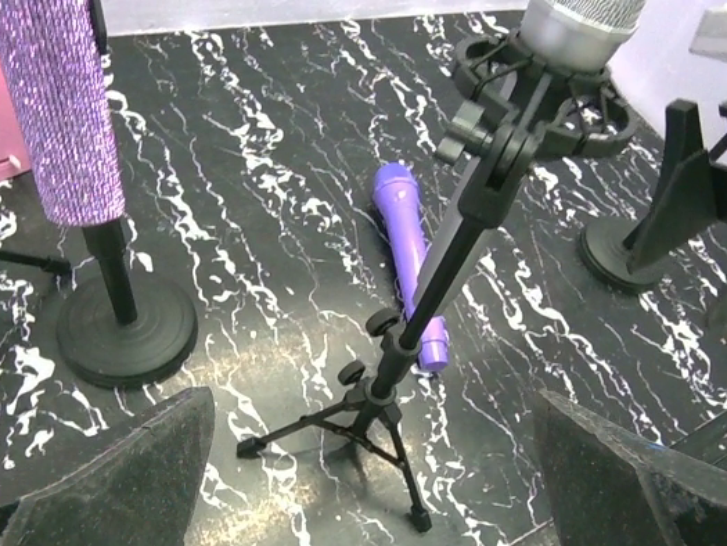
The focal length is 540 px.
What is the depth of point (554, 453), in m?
0.132
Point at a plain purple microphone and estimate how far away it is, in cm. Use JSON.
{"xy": [396, 193], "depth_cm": 56.1}
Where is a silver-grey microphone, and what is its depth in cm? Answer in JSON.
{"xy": [575, 35], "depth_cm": 22.4}
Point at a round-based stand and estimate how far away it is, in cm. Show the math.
Location: (110, 354)
Edge pixels: (57, 329), (197, 329)
Size in pixels = 197 - 57 = 140 px
Real size ≈ 10.9 cm
Distance = focal length × real size / size in pixels = 540 × 10.9 / 140 = 42.0 cm
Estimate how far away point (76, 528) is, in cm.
8.2
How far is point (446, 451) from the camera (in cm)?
47.3
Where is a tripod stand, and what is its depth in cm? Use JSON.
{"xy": [501, 135], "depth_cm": 19.9}
